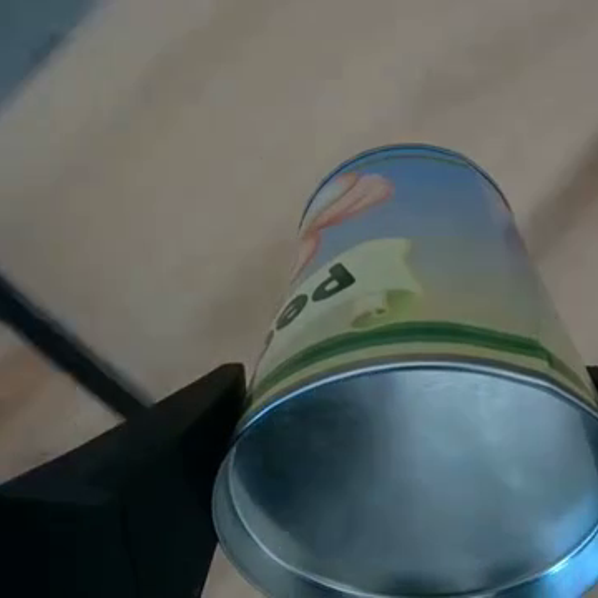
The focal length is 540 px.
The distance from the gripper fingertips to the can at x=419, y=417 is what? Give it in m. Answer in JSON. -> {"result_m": 0.019}
